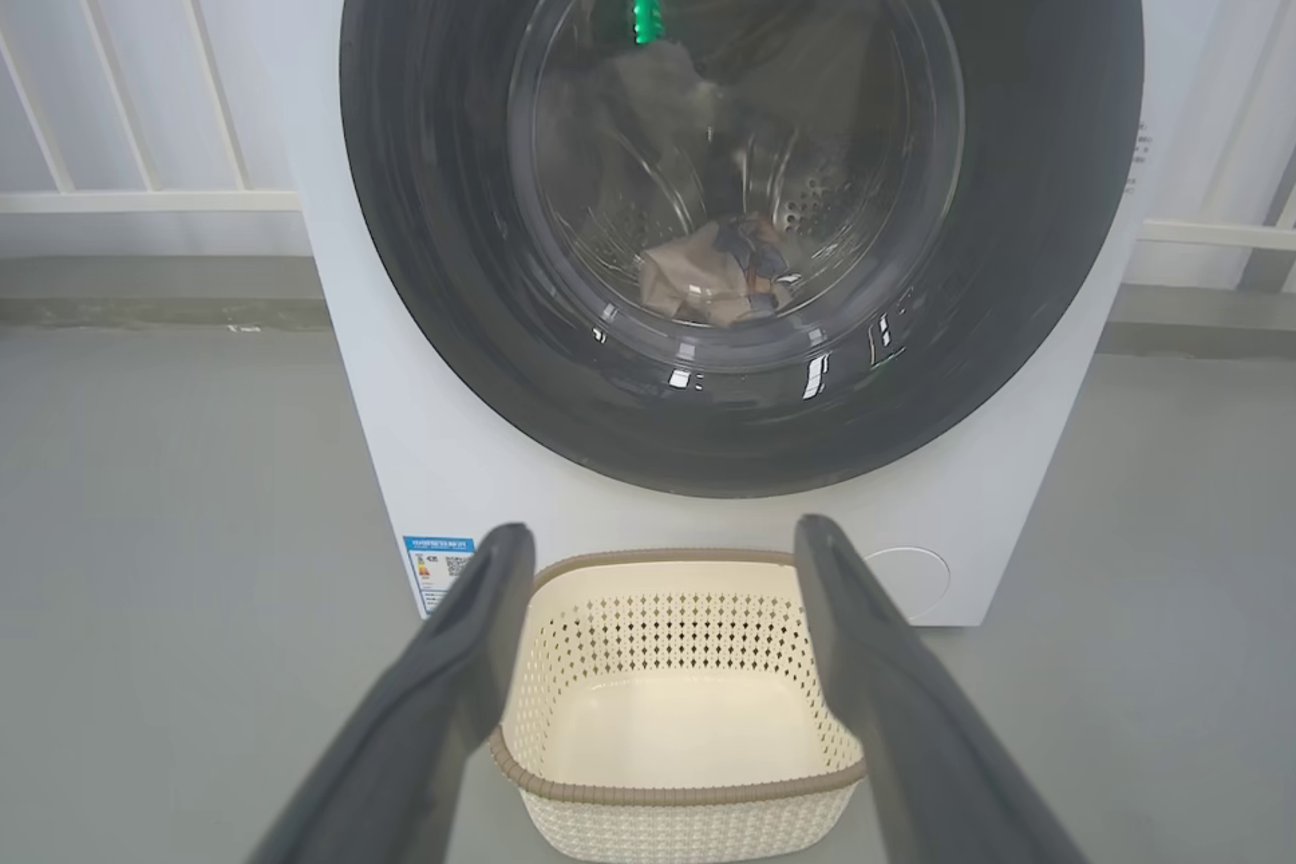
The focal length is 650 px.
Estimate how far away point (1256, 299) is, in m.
1.35
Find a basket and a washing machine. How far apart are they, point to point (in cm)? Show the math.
Basket: pixel (674, 748), depth: about 54.8 cm
Washing machine: pixel (727, 192), depth: about 50.6 cm
Gap across the image: about 45.7 cm
Depth gap = 54.8 - 50.6 = 4.2 cm
Straight-line distance = sqrt(gap across the image^2 + depth gap^2) = sqrt(45.7^2 + 4.2^2) = 45.9 cm
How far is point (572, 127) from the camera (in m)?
0.45
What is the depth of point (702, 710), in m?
0.58
